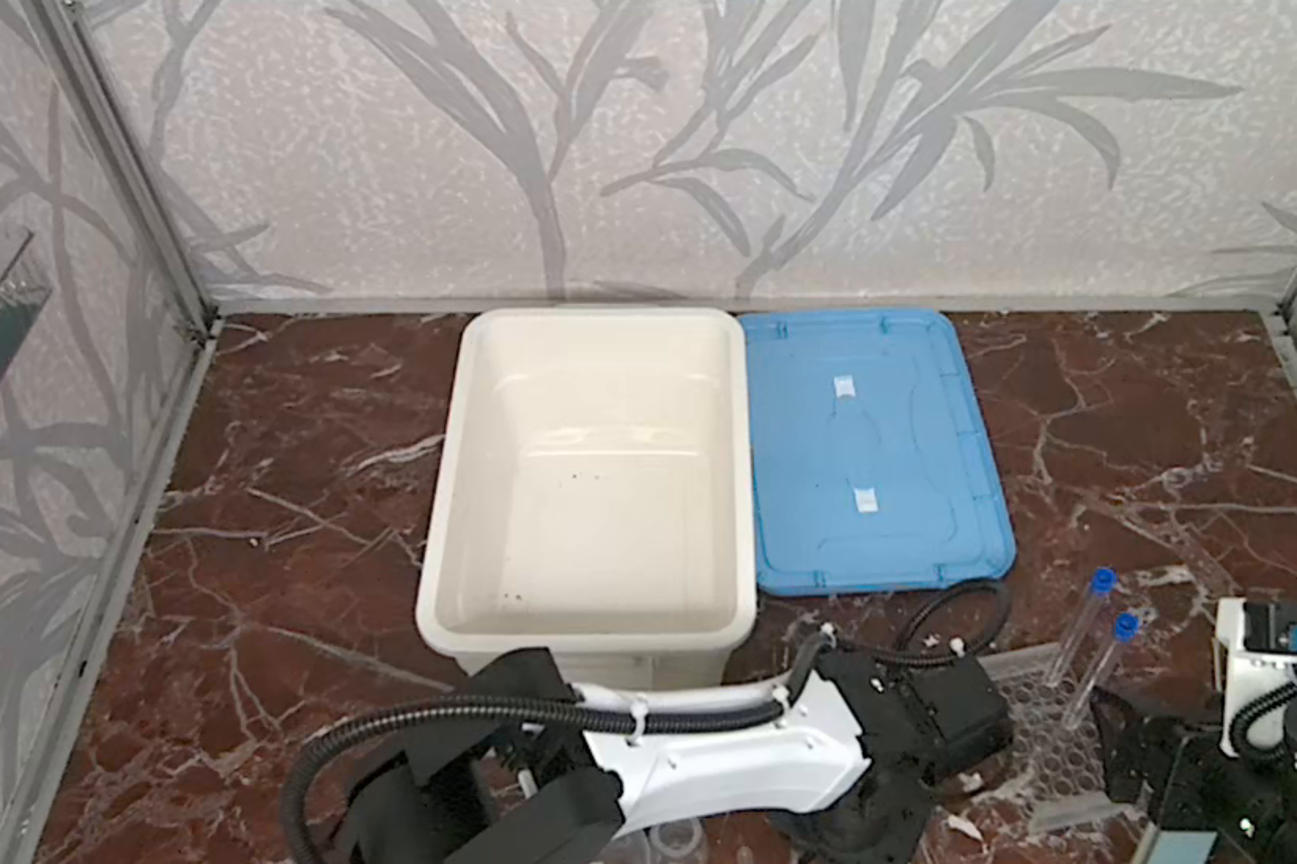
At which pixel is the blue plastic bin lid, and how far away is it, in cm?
(901, 490), 108.0 cm
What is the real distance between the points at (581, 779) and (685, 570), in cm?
54.5
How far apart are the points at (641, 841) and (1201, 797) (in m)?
0.357
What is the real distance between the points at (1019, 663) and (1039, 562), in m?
0.132
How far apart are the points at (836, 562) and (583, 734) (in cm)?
54.6
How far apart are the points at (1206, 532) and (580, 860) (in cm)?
77.9
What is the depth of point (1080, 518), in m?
1.076
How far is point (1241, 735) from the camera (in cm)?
65.6
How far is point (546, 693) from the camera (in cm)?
51.5
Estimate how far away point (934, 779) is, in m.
0.715
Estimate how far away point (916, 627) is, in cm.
84.2
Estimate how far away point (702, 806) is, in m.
0.567
